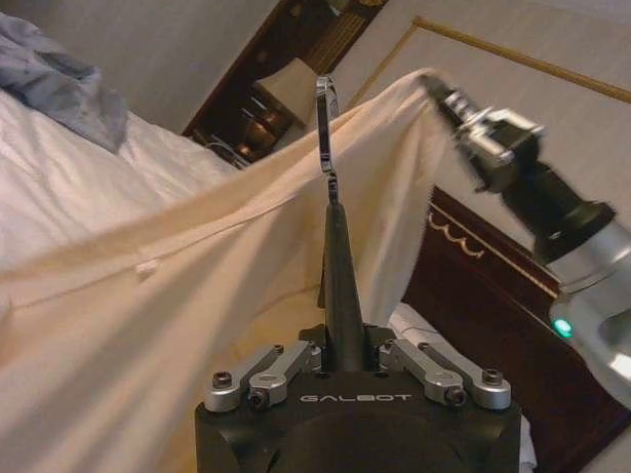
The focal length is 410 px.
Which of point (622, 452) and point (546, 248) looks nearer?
point (546, 248)

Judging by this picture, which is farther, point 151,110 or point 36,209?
point 151,110

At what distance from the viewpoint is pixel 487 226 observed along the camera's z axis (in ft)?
6.082

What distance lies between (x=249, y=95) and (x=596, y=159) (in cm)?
280.1

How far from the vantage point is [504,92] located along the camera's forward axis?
2.085 metres

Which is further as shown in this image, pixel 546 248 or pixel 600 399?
pixel 600 399

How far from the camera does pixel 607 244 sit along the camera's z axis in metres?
0.294

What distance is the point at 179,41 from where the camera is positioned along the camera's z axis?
338.4 centimetres

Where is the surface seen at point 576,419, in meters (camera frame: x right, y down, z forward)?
(0.964, 0.676, 1.453)

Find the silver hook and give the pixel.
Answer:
(326, 127)

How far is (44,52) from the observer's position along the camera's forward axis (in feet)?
3.251

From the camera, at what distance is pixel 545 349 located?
157.5 cm

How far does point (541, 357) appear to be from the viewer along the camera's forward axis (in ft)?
5.169

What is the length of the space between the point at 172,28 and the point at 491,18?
2.429 meters

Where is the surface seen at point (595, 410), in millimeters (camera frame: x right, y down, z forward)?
(1017, 634, 1426)

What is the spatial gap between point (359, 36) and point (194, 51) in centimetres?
149.8

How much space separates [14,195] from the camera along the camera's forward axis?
1.874 feet

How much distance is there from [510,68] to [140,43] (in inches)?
108.09
